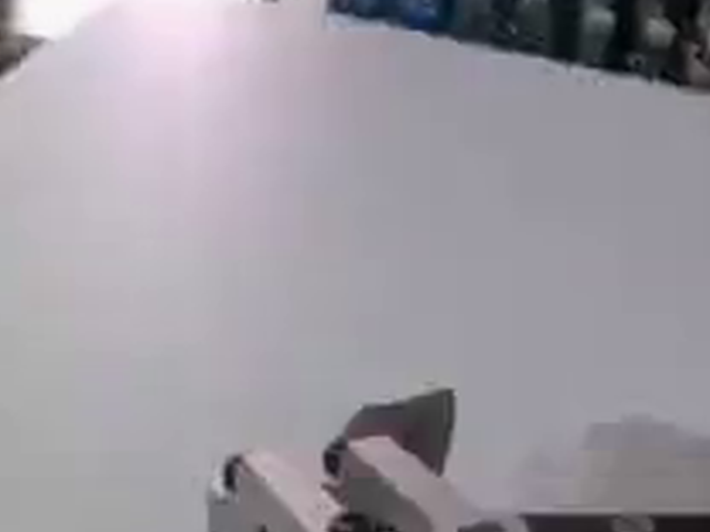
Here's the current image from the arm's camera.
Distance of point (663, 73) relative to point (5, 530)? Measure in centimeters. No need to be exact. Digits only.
117

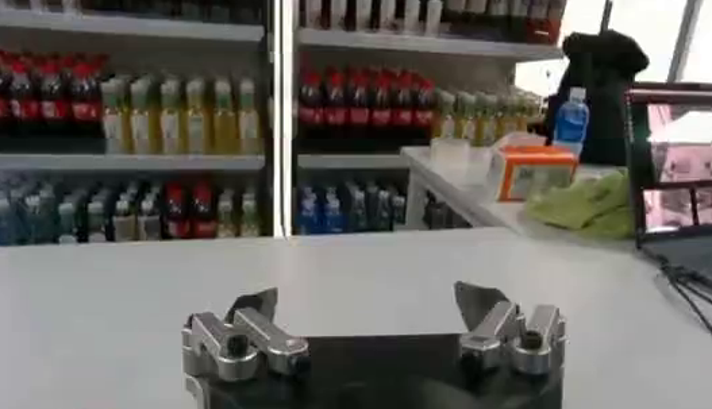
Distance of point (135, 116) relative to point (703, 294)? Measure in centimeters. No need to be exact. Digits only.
128

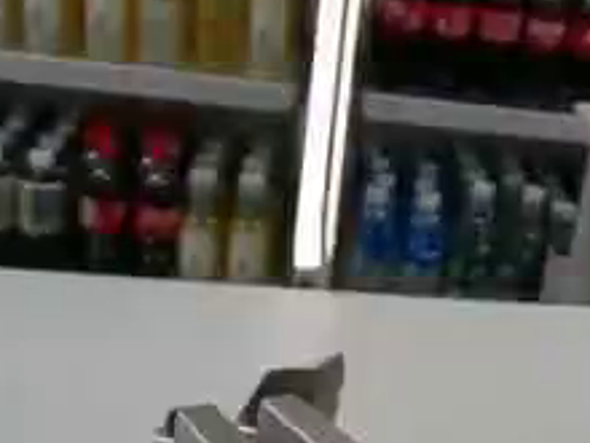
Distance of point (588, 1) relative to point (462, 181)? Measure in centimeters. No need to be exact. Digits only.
34

